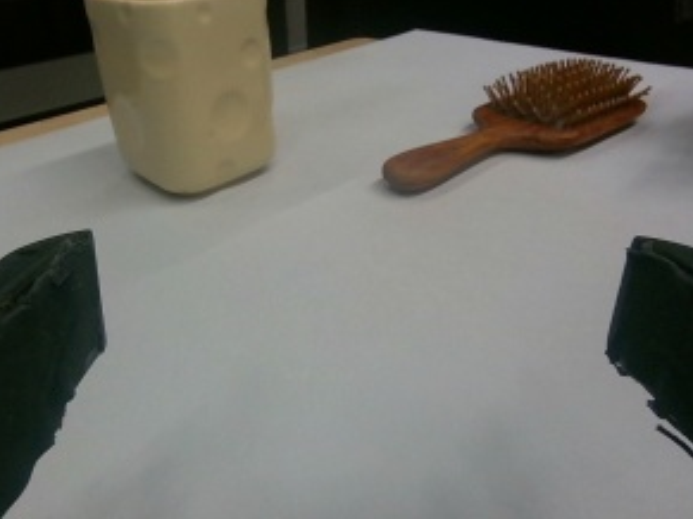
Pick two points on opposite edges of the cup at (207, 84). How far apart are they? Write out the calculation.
True size ≈ 9.8 cm
Edges: (105, 96), (271, 77)
Size in pixels = √((271 − 105)² + (96 − 77)²) = 167 px
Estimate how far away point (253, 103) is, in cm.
30.7
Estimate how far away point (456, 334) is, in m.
0.209
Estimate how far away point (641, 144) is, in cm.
36.5
